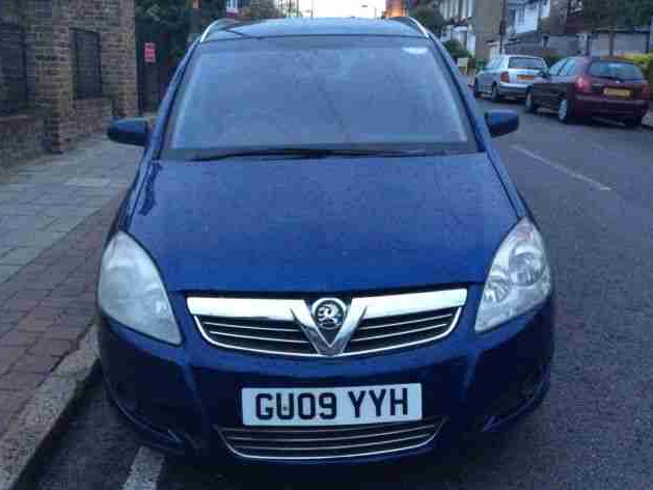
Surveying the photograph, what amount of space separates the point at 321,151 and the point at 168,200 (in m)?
0.77

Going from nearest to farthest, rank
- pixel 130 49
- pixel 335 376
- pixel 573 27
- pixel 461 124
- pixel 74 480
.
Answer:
1. pixel 335 376
2. pixel 74 480
3. pixel 461 124
4. pixel 130 49
5. pixel 573 27

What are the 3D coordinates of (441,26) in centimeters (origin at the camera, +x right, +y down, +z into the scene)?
(1077, -2043, 7407)

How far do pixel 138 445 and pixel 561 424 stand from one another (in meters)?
1.83

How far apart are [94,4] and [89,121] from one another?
317cm

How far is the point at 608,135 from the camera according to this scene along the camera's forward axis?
55.1 feet

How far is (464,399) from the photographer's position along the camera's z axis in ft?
8.78

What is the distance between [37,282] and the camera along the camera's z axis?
5.32 m

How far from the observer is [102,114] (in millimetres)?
13851

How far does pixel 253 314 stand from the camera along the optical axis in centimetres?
264

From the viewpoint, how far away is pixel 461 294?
272 cm

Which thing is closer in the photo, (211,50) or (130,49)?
(211,50)

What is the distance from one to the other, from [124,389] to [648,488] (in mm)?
1980

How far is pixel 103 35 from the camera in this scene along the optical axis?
14887 millimetres

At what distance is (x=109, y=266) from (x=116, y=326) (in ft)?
0.87

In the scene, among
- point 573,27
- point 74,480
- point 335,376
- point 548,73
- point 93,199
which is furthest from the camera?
point 573,27

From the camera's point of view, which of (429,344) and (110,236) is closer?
(429,344)

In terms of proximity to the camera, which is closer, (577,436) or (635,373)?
(577,436)

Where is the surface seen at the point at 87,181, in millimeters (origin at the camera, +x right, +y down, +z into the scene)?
(-2806, -751, 9357)

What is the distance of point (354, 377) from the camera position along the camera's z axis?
2.60m

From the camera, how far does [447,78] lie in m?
4.15

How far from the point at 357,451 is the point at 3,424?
1624mm

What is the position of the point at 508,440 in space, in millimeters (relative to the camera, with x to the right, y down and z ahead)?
(752, 810, 3309)
